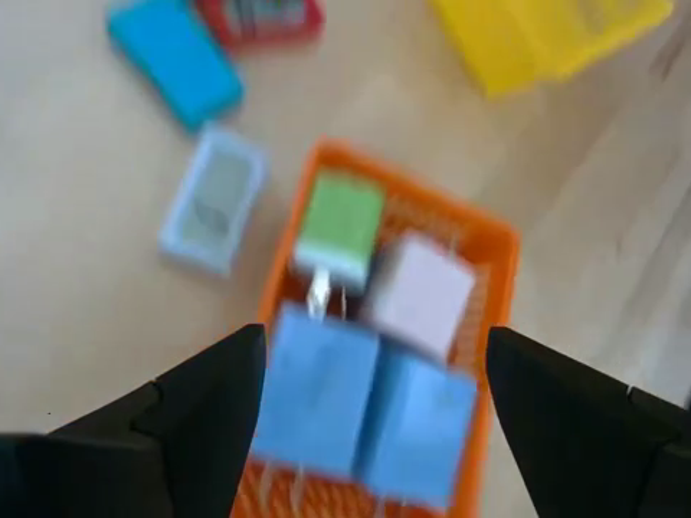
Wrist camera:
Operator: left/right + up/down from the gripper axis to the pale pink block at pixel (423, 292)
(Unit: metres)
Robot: right 0.030 metres / down 0.027 metres
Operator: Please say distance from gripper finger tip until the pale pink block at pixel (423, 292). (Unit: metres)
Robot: about 0.101 metres
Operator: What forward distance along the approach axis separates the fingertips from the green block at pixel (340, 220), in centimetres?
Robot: about 8.4 centimetres
